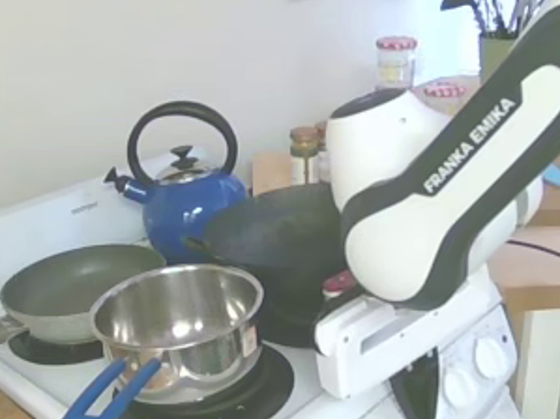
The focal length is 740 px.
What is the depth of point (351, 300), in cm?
65.6
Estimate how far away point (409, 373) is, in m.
0.70
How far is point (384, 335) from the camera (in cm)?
67.1
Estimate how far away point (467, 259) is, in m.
0.50
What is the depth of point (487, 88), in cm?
43.4
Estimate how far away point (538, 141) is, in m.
0.42
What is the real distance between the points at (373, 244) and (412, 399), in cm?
27.8
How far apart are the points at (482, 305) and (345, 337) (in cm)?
17.2
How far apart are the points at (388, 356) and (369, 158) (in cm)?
19.4
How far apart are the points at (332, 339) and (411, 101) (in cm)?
21.5
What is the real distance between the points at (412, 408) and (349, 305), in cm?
15.6
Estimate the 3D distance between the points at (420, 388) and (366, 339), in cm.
10.2
